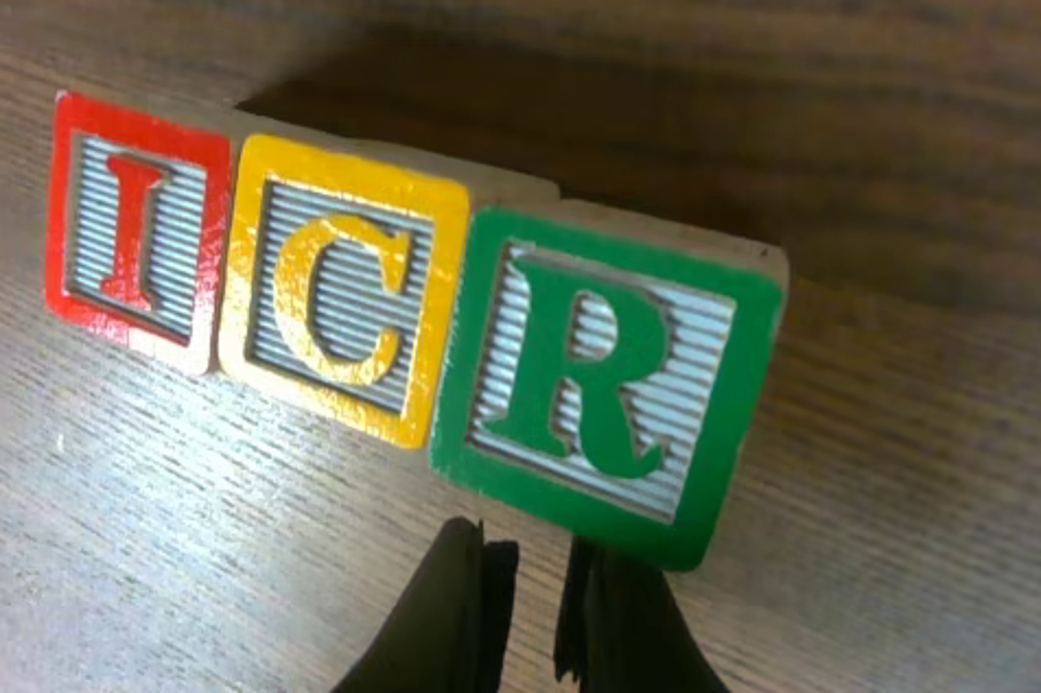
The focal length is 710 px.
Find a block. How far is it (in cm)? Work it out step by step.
Location: (620, 302)
Opposite edges: (451, 344), (752, 414)
Size in pixels = √((752 - 451)² + (414 - 344)²) = 309 px
True size ≈ 3.0 cm
Distance = focal length × true size / size in pixels = 710 × 3.0 / 309 = 6.9 cm
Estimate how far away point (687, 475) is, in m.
0.067
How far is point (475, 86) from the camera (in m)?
0.101
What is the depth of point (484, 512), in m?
0.111
